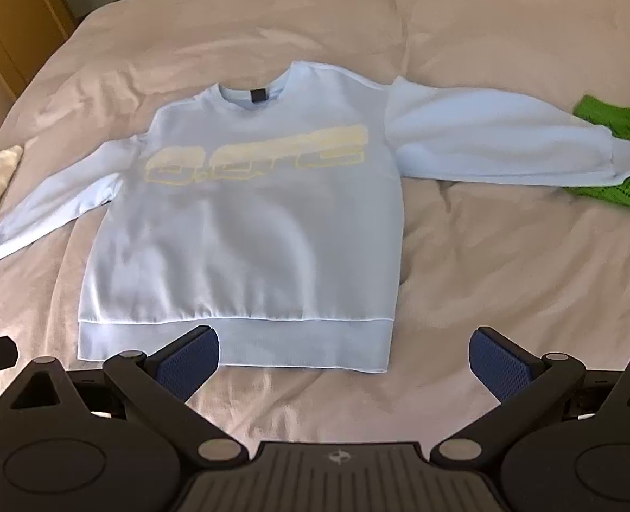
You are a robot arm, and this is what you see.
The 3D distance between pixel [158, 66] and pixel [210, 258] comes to 57.5 centimetres.
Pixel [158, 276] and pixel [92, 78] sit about 65.9 centimetres from each other.
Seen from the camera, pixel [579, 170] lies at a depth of 44.5 centimetres.
